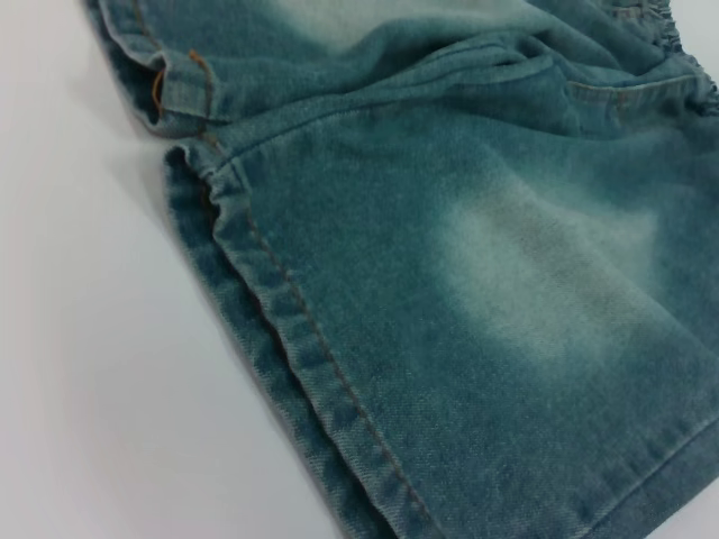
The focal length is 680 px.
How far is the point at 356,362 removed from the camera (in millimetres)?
210

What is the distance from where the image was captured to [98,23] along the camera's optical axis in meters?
0.231

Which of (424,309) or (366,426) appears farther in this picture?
(424,309)

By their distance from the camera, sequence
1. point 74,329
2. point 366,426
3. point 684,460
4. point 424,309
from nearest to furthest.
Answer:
point 74,329
point 366,426
point 424,309
point 684,460

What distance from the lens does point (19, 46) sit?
0.686ft

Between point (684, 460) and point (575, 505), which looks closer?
point (575, 505)

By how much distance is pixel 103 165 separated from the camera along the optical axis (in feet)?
0.666

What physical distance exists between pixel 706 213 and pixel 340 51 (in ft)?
0.751

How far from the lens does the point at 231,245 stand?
0.674ft

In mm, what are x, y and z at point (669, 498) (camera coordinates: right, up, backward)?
(116, -82, -254)

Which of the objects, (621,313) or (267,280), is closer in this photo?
(267,280)

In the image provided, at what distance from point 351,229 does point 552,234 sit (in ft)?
0.334

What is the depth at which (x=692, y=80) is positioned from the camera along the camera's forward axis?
474mm

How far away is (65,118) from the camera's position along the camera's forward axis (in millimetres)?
205

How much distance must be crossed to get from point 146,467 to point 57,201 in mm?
77

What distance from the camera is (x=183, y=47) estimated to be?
0.799 ft

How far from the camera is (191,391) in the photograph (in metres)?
0.181

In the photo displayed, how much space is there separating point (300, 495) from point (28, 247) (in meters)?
0.096

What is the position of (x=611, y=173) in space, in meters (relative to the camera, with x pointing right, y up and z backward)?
(0.132, 0.051, -0.352)

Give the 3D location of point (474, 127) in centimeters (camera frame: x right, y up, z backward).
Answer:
(5.2, 6.2, -29.1)

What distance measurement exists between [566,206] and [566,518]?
14.3cm

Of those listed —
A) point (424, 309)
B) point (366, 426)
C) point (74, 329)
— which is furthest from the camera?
point (424, 309)

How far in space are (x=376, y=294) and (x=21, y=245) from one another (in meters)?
0.106
